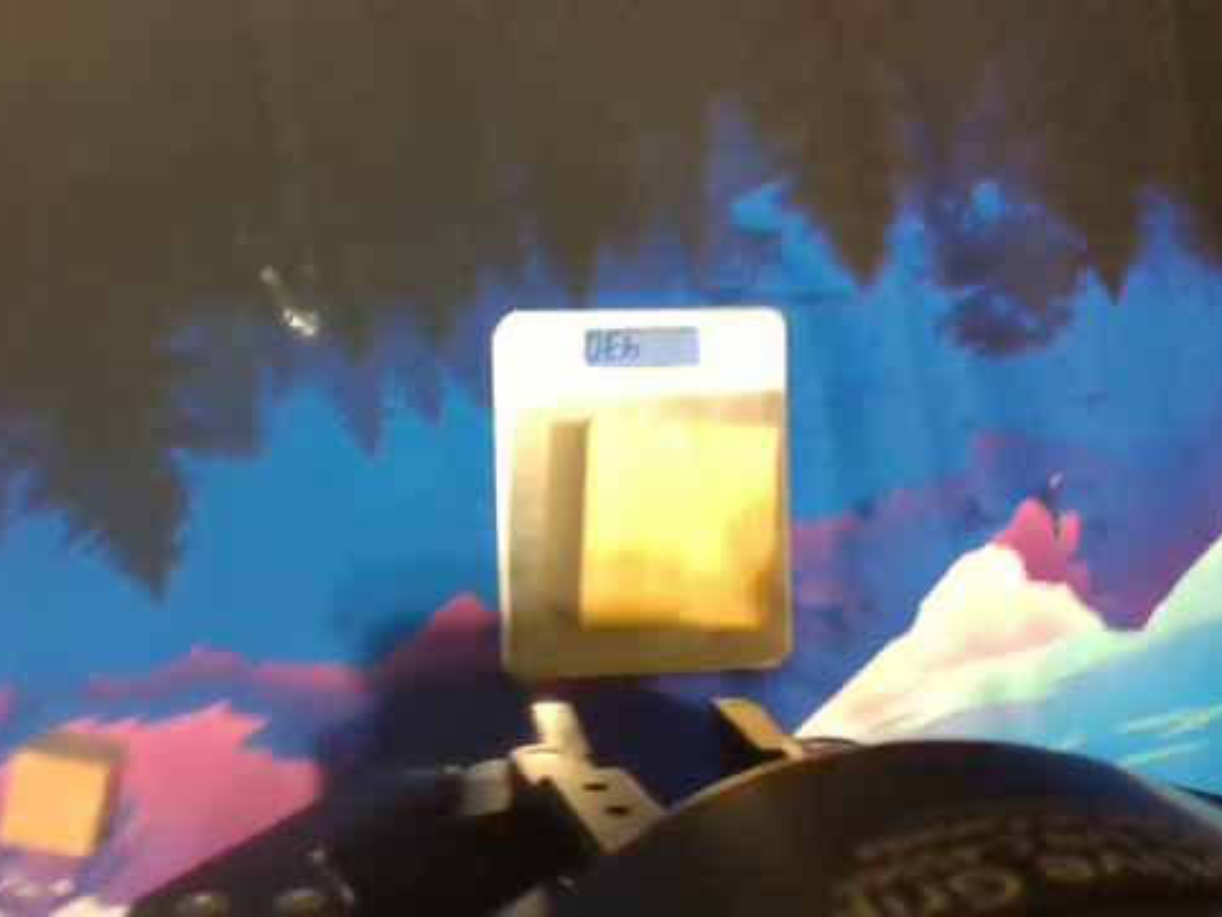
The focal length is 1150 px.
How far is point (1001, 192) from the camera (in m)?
0.434
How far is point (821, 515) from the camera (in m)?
0.427
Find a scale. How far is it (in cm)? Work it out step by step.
Position in the image: (635, 393)
Edges: (638, 312), (644, 674)
Span in the image = √((644 − 638)² + (674 − 312)²) = 362 px
Physical span ≈ 13.0 cm
Depth = focal length × physical span / span in the image = 1150 × 13.0 / 362 = 41.3 cm
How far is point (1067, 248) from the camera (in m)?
0.437
